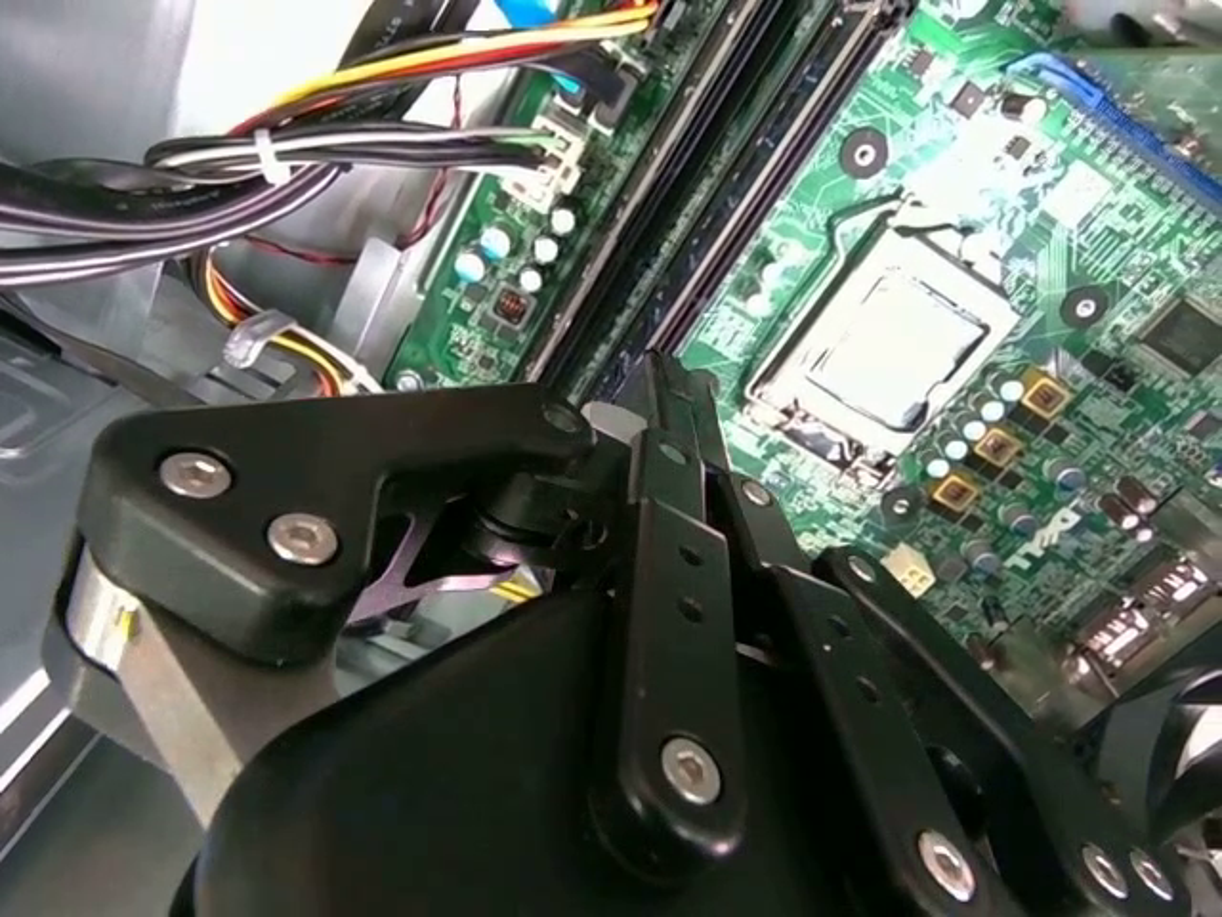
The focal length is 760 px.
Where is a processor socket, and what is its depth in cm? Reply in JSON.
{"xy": [884, 344], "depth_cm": 20.6}
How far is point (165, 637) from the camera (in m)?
0.068
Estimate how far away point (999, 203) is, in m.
0.192
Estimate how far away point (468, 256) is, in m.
0.199
